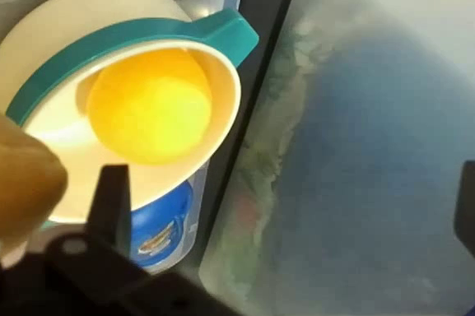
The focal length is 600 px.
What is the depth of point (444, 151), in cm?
35.6
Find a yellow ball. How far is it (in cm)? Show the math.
Location: (147, 109)
Opposite edges: (92, 128), (210, 89)
Size in pixels = √((210 - 92)² + (128 - 89)²) = 124 px
Physical size ≈ 6.6 cm
Distance from the camera = focal length · physical size / size in pixels = 600 · 6.6 / 124 = 31.9 cm
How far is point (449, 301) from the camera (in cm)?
37.5
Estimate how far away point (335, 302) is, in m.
0.483
